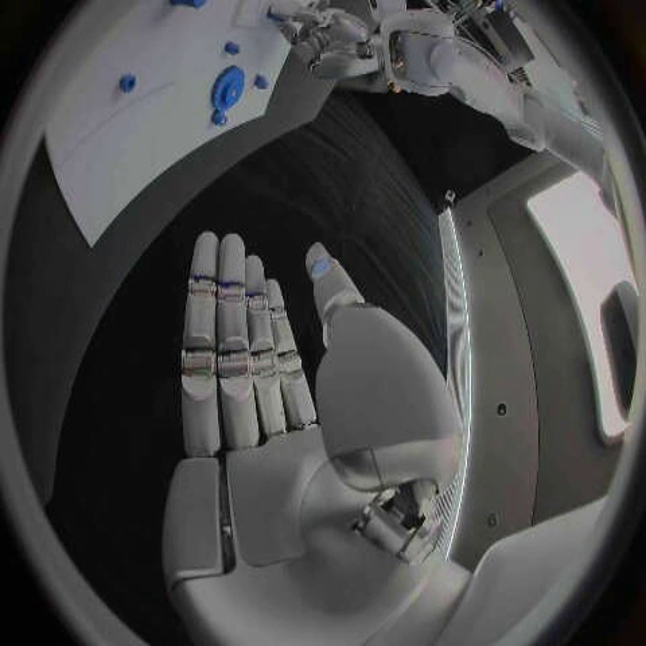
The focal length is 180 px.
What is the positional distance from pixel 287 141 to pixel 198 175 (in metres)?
0.865

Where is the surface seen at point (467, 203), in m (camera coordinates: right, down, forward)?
(2.282, -1.451, 1.973)

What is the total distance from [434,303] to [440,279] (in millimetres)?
464

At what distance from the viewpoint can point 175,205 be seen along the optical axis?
0.241 meters

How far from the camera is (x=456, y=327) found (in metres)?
1.345

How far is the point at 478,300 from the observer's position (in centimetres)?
130.7

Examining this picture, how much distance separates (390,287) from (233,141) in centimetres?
96.8

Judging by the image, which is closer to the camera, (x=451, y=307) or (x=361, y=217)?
(x=361, y=217)

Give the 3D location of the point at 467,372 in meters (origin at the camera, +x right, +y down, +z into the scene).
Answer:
(1.163, 0.308, 1.103)

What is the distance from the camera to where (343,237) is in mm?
892

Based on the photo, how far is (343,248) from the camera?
0.869 m

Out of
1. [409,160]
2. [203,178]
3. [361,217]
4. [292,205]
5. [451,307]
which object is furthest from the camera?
[409,160]

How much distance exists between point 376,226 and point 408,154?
2.257 m

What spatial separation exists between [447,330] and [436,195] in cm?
216.7

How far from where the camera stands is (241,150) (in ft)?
1.077

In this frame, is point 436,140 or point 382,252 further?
point 436,140

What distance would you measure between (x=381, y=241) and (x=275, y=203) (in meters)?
0.715

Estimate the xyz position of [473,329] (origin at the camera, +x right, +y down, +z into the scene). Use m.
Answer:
(1.351, 0.045, 1.236)

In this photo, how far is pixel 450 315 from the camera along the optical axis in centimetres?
145.0

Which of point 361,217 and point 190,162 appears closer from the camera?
point 190,162

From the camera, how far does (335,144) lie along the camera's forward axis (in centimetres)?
115.0

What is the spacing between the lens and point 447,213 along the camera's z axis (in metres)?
2.282

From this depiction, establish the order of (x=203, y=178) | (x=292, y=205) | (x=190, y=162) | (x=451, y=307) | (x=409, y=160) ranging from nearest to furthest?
(x=190, y=162), (x=203, y=178), (x=292, y=205), (x=451, y=307), (x=409, y=160)
